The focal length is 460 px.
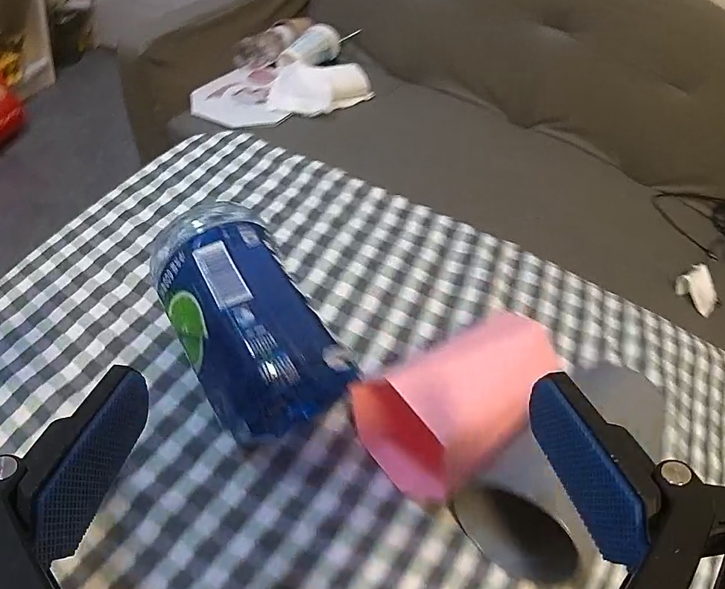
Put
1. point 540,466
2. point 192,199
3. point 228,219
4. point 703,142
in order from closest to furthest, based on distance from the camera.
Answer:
point 540,466
point 228,219
point 192,199
point 703,142

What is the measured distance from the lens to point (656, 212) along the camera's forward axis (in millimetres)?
787

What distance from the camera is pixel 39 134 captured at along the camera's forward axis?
3.714 feet

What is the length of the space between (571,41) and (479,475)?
0.93m

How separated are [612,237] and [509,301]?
0.54m

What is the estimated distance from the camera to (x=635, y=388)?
19.3 centimetres

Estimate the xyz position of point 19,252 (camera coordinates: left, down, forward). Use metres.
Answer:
(0.804, -0.073, 0.861)

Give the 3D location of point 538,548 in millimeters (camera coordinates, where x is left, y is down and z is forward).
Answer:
(-86, 127, 190)

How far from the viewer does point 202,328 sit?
0.19m

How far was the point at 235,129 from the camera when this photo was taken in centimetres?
74.1

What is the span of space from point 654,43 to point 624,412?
90.3 centimetres

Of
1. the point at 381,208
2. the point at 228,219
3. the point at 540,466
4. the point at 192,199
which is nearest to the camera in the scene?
the point at 540,466

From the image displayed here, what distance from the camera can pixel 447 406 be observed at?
0.18 meters

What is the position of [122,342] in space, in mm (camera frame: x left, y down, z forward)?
(135, 31, 235)

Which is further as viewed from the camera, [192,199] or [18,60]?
[18,60]

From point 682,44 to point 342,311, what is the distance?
936mm

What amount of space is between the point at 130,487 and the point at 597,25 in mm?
1033

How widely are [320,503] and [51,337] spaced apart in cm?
17.8

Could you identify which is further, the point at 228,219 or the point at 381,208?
the point at 381,208

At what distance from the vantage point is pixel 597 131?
85.9 centimetres

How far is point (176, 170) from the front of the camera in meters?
0.34

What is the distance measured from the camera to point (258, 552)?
18.3 centimetres

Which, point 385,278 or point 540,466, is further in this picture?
point 385,278
